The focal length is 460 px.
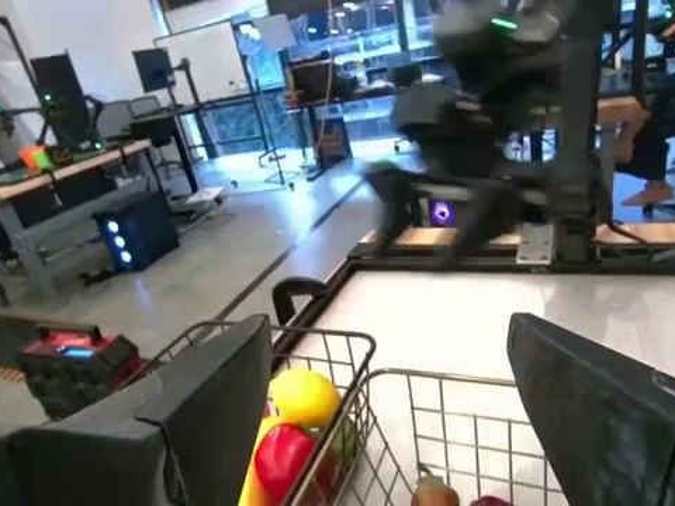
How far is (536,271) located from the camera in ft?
2.33

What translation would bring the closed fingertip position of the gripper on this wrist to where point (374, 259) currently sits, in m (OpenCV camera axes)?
(0.056, -0.008, 0.734)

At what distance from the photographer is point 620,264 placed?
655mm

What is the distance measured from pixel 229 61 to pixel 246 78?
0.27 meters

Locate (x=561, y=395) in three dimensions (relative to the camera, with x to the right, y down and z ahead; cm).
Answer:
(4.1, 2.6, 8.2)

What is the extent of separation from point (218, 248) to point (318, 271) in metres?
1.11

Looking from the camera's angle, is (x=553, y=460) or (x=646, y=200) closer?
(x=553, y=460)

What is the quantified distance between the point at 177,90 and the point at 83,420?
5.21m

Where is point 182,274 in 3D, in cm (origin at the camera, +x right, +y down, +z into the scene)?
(-110.6, 15.5, 326.2)

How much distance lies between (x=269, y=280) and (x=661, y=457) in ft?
9.37

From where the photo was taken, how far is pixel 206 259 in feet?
11.24

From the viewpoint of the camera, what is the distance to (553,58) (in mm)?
389

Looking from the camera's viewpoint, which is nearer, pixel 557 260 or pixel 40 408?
pixel 557 260

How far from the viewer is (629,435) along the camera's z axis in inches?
2.55

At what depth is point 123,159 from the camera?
349.1 centimetres

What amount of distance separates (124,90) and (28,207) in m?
2.28

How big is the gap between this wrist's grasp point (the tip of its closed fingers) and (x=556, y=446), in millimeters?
41

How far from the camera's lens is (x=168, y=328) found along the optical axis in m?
2.59

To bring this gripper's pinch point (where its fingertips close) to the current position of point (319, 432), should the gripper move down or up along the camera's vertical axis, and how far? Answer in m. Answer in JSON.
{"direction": "down", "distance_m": 0.136}

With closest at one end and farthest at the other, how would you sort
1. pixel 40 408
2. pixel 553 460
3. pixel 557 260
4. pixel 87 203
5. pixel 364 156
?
pixel 553 460
pixel 557 260
pixel 40 408
pixel 87 203
pixel 364 156

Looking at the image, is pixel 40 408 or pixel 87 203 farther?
pixel 87 203

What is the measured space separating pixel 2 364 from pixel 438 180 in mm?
3025

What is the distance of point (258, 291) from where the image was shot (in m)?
2.79

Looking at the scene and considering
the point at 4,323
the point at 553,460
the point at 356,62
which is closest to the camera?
the point at 553,460

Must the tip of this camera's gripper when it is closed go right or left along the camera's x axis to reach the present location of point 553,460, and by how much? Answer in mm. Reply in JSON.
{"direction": "right", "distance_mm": 29}

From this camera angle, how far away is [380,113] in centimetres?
486.8

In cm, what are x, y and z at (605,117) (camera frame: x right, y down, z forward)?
(99.5, -50.4, 166.0)
